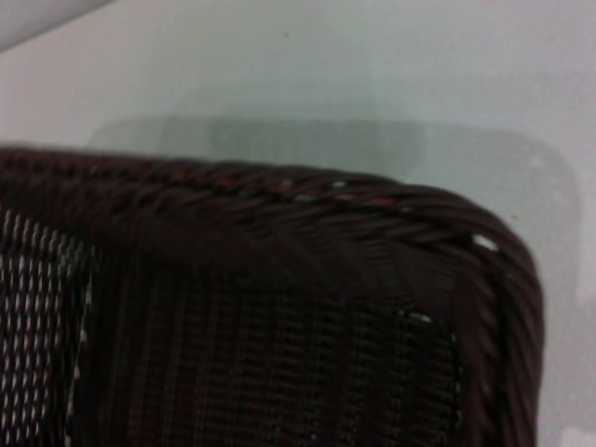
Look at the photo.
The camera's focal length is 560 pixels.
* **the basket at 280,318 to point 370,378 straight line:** 5.6 cm.
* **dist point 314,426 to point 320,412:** 0.8 cm.
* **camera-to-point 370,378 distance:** 26.8 cm.
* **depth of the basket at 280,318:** 29.4 cm.
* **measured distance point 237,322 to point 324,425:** 7.1 cm.
